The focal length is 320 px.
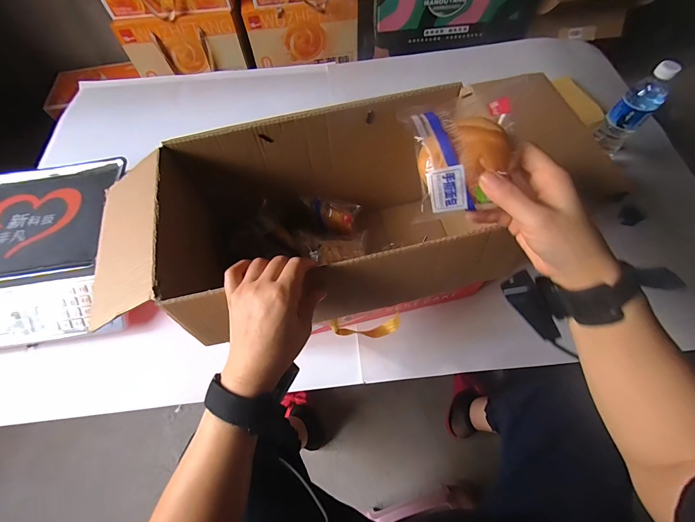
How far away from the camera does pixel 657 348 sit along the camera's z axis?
10.17 inches

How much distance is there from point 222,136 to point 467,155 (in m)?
0.336

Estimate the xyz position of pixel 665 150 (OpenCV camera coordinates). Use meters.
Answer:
(0.797, -0.277, 0.793)

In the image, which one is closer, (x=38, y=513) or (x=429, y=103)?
(x=429, y=103)

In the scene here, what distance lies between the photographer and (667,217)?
2.378ft

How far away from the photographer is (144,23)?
1066mm

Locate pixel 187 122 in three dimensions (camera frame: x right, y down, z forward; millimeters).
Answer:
(-515, -445, 1016)

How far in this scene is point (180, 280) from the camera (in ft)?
1.250

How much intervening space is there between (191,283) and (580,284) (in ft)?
1.376

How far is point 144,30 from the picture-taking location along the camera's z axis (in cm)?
107.9

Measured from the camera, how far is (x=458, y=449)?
2.755 ft

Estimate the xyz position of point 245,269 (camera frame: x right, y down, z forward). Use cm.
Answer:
(-10.5, 0.9, 32.4)

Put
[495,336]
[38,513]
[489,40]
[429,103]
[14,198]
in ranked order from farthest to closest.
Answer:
[489,40] > [38,513] > [14,198] > [495,336] > [429,103]

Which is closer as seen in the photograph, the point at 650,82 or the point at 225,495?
the point at 225,495

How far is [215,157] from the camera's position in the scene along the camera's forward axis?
1.541 ft

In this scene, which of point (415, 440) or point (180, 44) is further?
point (180, 44)

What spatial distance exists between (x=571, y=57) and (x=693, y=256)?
637 millimetres

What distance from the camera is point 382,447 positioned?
87.7cm

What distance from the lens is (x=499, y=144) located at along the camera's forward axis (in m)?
0.274

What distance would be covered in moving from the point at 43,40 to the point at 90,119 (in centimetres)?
75.5

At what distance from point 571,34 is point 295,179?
53.27 inches

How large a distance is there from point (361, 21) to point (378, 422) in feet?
4.426

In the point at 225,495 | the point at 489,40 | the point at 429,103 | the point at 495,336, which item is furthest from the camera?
the point at 489,40
